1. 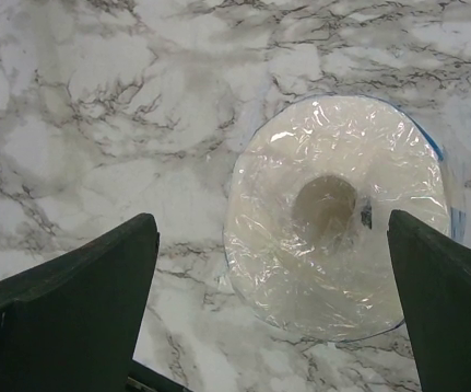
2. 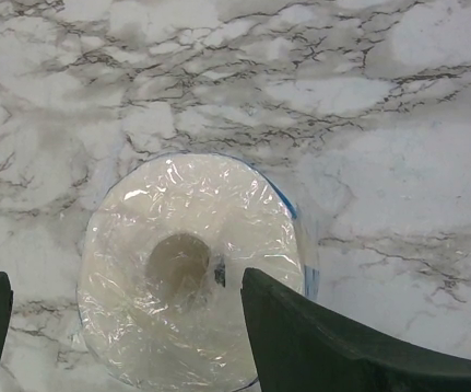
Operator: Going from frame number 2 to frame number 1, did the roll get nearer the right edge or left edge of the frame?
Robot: right edge
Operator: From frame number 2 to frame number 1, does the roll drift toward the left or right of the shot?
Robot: right
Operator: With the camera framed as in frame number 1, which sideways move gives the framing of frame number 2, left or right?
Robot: right
